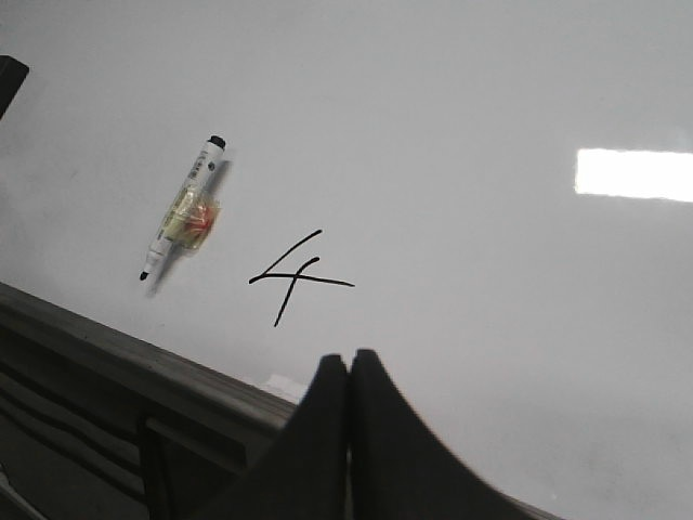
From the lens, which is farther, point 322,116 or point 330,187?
point 322,116

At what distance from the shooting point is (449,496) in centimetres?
6.5

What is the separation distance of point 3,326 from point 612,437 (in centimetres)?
56.2

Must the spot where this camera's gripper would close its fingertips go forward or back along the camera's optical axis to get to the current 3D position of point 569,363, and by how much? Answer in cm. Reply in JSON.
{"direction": "forward", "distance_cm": 16.3}

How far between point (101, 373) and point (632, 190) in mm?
426

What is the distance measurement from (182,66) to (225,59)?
0.056 metres

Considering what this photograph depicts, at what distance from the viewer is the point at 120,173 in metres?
0.520

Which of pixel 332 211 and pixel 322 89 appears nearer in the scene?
pixel 332 211

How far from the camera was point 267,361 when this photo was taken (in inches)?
14.40

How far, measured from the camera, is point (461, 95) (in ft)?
1.220

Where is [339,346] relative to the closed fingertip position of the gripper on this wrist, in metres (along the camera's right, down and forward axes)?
(-0.008, 0.032, 0.228)

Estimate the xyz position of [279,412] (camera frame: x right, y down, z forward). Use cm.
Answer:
(-4.6, 10.6, 34.5)

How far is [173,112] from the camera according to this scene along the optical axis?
1.703 feet

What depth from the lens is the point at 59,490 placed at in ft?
2.312

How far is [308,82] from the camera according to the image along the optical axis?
0.449 metres

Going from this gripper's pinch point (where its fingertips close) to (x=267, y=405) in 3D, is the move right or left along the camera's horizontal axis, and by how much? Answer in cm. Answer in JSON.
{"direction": "left", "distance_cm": 5.5}

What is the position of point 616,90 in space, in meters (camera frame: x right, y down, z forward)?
(0.160, -0.095, 0.322)

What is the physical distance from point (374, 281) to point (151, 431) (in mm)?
314

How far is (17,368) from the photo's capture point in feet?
2.025

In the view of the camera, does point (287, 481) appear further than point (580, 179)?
No

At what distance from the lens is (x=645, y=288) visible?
277 mm

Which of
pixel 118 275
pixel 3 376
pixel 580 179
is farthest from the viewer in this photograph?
pixel 3 376

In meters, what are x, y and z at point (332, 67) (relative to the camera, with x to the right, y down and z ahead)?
(-0.015, -0.150, 0.442)

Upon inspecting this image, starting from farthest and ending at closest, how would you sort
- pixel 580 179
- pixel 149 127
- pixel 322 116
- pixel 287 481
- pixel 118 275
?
pixel 149 127
pixel 118 275
pixel 322 116
pixel 580 179
pixel 287 481

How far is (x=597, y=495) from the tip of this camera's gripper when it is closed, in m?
0.198

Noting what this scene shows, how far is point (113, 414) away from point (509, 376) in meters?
0.428

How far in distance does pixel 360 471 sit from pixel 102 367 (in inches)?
16.60
